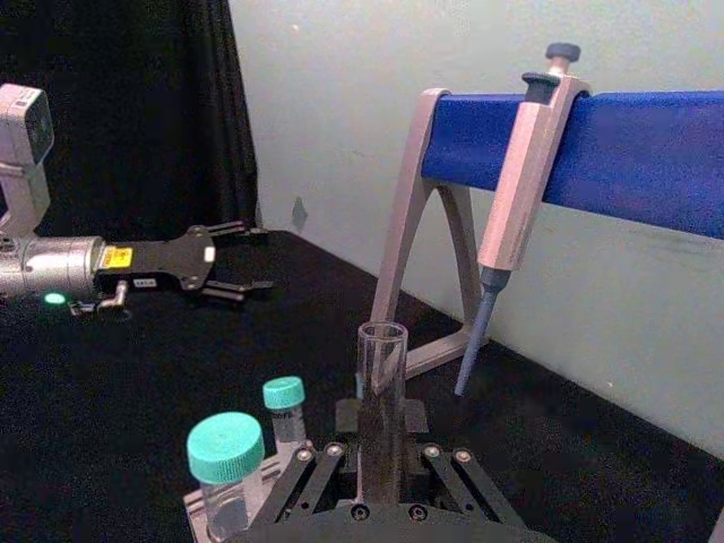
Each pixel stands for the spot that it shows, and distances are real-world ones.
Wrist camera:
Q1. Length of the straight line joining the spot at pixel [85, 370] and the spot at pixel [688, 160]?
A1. 21.6 inches

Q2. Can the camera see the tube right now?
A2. yes

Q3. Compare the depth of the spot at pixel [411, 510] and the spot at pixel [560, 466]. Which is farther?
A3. the spot at pixel [560, 466]

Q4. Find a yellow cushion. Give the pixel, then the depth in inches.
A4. no yellow cushion in this image

